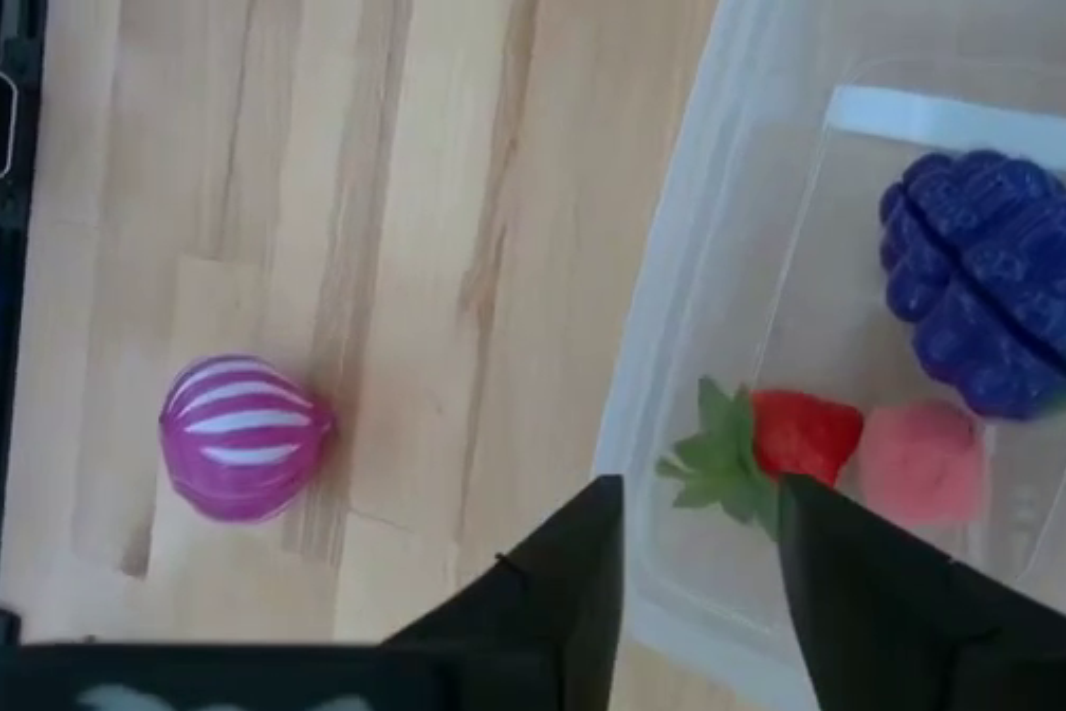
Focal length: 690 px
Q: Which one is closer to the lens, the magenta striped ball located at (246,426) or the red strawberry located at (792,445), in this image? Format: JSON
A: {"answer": "red strawberry"}
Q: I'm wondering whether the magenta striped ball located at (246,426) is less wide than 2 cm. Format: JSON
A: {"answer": false}
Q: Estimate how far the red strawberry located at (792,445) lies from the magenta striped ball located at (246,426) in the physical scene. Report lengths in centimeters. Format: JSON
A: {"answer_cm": 15.6}
